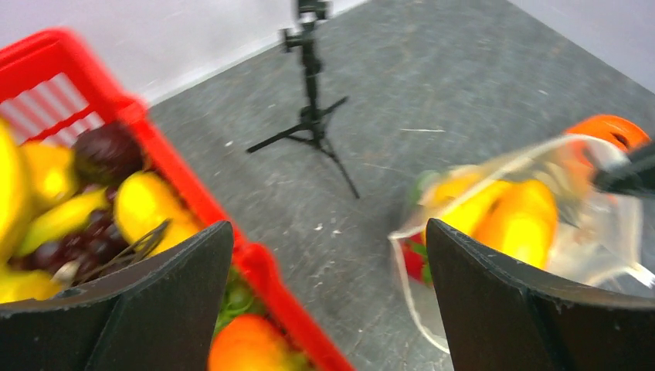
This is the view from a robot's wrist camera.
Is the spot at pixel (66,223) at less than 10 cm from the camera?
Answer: No.
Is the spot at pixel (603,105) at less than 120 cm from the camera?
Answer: Yes.
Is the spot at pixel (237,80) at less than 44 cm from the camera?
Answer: No.
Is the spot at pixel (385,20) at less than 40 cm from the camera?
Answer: No.
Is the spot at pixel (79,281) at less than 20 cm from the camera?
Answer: No.
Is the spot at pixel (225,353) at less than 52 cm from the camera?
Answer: Yes.
